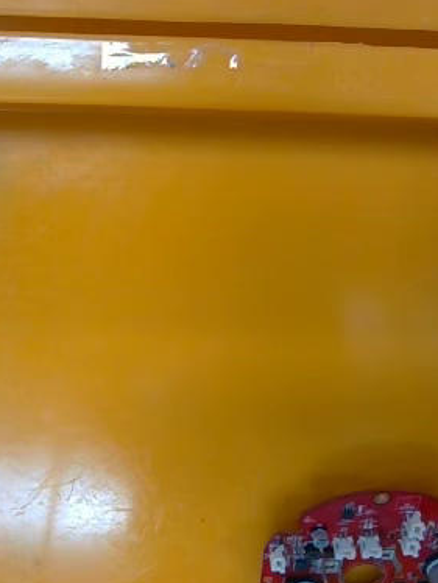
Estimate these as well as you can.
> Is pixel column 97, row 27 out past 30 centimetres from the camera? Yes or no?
no
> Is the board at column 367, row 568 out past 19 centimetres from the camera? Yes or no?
yes
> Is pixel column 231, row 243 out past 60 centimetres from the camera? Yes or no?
no
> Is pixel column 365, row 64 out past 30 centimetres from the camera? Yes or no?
no
